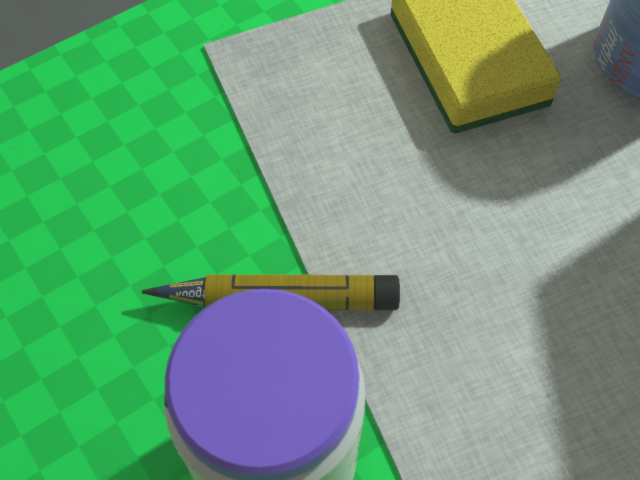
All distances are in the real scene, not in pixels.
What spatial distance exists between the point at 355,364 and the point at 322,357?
0.037 feet

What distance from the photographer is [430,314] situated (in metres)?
0.42

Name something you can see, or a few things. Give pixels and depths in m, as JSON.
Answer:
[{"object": "marker", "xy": [305, 285], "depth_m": 0.405}]

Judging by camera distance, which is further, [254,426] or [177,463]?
[177,463]

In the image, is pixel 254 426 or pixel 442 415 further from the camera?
pixel 442 415

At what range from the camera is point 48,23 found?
1.66m

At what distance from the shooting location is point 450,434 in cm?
38.8

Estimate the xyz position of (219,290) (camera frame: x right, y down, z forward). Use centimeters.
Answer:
(-4.7, 2.4, 40.4)

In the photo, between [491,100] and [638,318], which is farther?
[491,100]

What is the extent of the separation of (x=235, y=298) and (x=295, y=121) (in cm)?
19.4

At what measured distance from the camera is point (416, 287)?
42.4 cm

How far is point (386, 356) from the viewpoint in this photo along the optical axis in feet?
1.33

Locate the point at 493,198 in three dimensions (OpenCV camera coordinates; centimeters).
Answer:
(9.1, -2.2, 44.9)

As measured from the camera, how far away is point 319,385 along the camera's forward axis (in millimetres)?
283

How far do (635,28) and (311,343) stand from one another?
267 millimetres

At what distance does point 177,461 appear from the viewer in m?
0.39

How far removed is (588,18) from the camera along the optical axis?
510 millimetres

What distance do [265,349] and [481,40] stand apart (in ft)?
0.83
